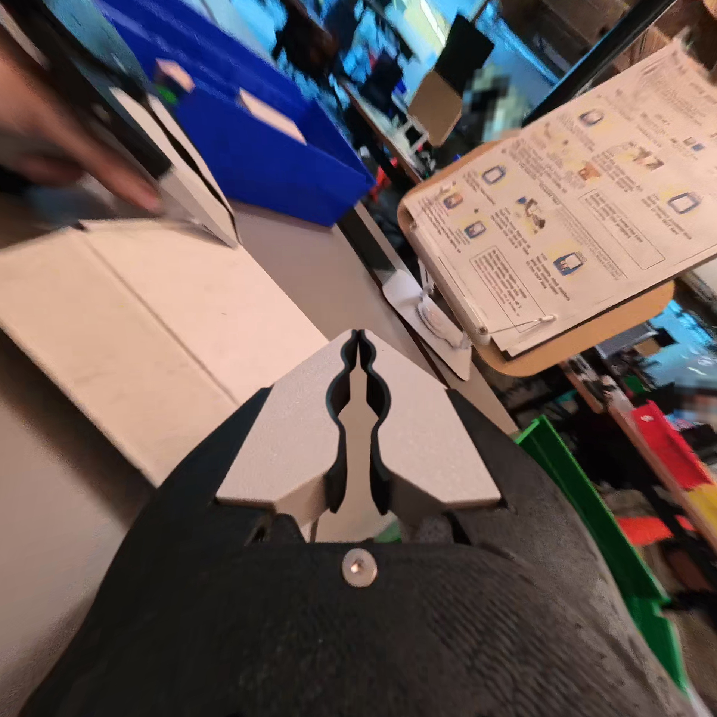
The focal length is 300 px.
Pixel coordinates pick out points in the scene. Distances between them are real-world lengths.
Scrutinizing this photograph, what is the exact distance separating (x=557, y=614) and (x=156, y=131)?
0.276 metres

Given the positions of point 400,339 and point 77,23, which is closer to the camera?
point 77,23

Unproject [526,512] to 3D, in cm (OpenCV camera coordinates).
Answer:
(3.4, 3.1, 6.2)

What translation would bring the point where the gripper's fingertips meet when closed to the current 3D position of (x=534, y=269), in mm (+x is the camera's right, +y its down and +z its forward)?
(237, -105, 252)

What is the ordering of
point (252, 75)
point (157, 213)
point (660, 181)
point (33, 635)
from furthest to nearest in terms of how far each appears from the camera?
point (252, 75)
point (660, 181)
point (157, 213)
point (33, 635)

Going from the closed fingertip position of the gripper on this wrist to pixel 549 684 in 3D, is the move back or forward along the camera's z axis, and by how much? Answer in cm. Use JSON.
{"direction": "back", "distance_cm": 11.4}

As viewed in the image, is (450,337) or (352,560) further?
(450,337)

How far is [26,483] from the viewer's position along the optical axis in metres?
0.139

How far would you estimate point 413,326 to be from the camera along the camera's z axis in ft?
1.658

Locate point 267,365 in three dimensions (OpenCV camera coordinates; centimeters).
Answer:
(-6.0, 0.5, 20.0)

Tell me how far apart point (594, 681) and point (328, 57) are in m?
4.273

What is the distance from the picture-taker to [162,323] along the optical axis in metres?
0.169

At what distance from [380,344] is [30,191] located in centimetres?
28.3

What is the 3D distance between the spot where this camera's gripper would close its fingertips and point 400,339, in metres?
0.315

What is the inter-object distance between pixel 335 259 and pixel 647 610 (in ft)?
1.789

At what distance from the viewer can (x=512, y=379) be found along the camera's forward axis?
3033 mm

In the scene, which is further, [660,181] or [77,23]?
[660,181]

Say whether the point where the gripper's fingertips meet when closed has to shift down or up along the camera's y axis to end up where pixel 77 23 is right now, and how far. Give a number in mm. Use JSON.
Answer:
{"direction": "up", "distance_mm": 158}

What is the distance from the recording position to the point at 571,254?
396 mm

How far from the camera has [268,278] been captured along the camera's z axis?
0.814 feet

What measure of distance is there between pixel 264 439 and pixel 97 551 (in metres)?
0.138

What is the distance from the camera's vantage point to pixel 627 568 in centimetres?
32.5

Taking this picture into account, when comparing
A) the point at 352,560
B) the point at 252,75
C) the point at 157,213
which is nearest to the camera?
the point at 352,560

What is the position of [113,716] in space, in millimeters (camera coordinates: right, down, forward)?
(-30, 43, 36)

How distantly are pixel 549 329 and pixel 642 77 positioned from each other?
404 mm

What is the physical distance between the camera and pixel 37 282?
14.6 cm

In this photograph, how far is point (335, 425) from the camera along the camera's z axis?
8.1cm
